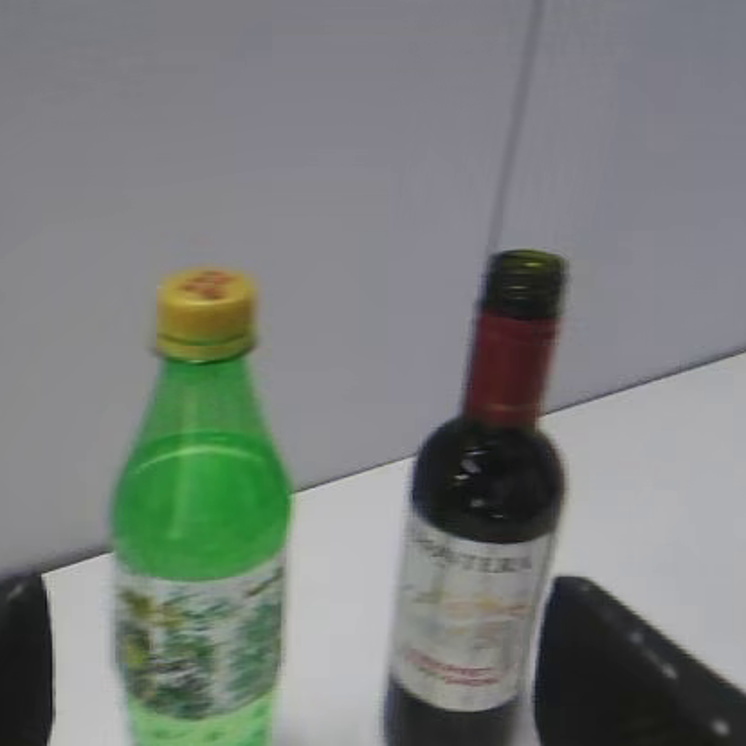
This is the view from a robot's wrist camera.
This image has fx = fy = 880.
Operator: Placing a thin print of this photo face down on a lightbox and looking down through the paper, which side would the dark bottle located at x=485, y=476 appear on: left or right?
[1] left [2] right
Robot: 1
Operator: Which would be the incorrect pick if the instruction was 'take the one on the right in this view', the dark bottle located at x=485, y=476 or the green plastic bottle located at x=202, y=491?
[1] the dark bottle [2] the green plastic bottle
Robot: 2
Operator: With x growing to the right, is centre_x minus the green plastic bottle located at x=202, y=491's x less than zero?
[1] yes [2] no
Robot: 2
